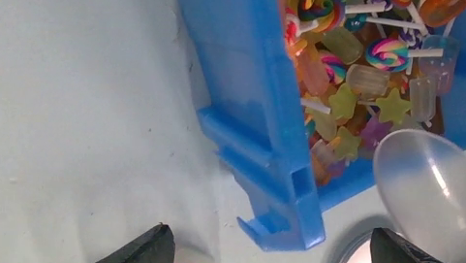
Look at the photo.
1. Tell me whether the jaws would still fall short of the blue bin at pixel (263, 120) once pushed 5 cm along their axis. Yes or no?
no
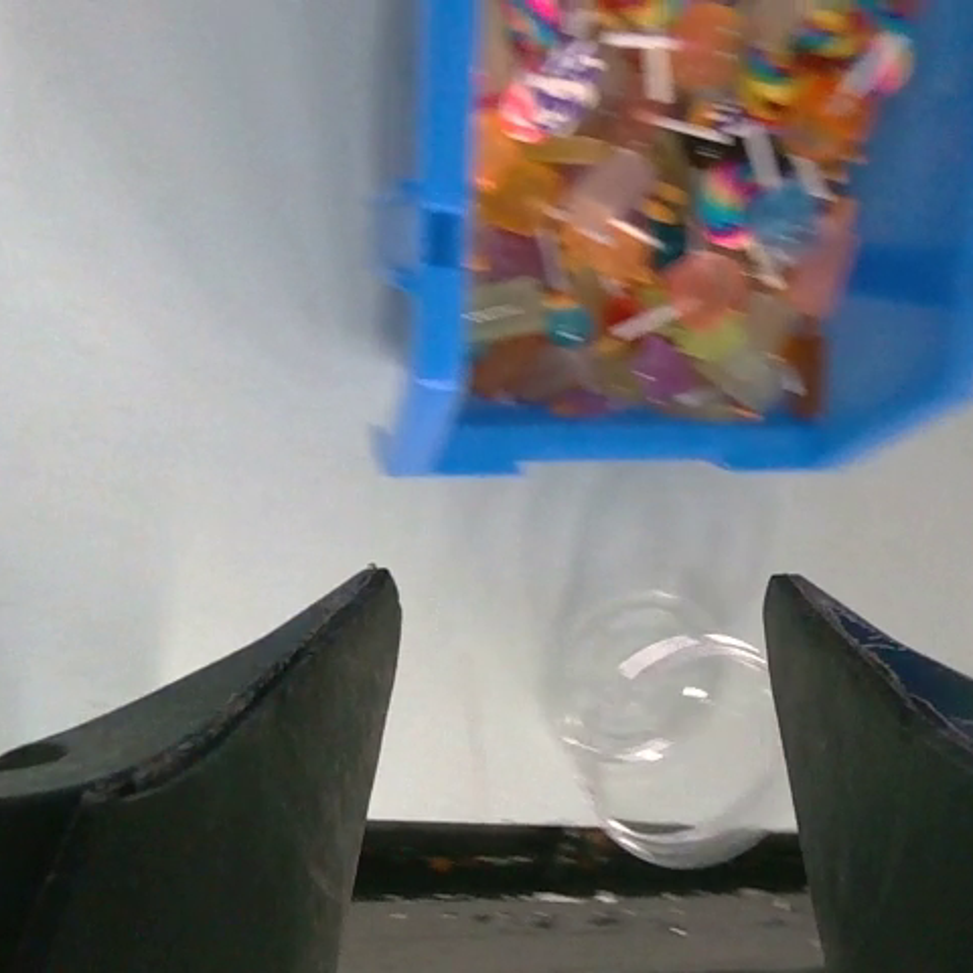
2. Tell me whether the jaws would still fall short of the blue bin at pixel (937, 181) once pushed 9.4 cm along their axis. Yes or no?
yes
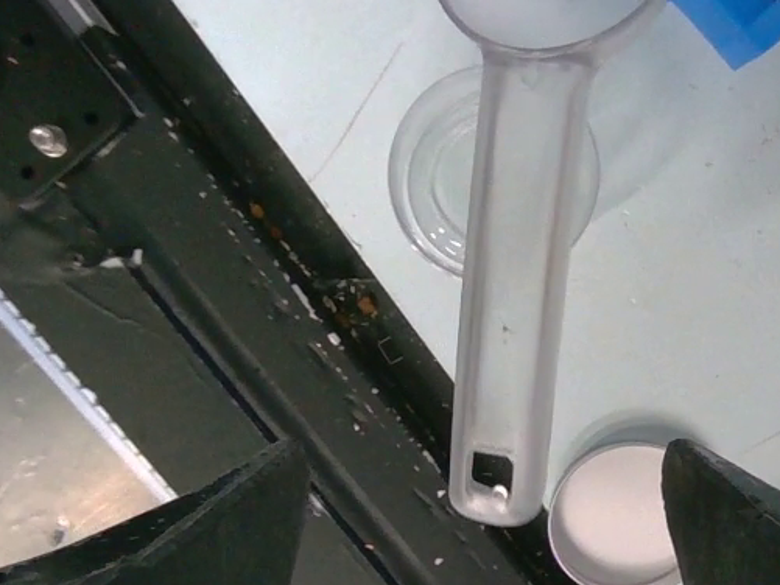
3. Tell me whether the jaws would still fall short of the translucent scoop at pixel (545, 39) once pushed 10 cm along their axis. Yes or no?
no
